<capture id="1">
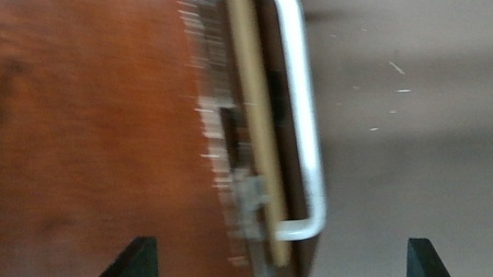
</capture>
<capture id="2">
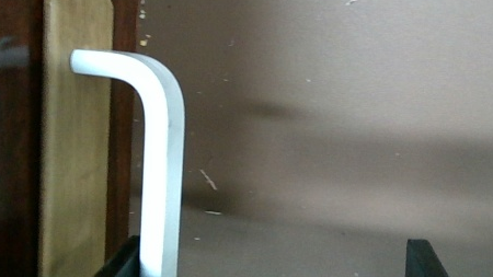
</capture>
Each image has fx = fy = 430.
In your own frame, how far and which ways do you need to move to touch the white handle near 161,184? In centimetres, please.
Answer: 3.4 cm left, 3.7 cm up and 3.4 cm back to reach the white handle near 161,184.
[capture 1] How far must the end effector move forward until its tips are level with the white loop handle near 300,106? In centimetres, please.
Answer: Around 8.5 cm forward.
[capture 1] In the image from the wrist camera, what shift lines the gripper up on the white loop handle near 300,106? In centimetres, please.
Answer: Adjust 0.5 cm right and 4.5 cm up.
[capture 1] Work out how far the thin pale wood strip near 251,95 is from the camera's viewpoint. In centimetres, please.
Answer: Roughly 24.2 cm from the viewpoint.
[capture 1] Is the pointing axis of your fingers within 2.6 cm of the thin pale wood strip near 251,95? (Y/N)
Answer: N
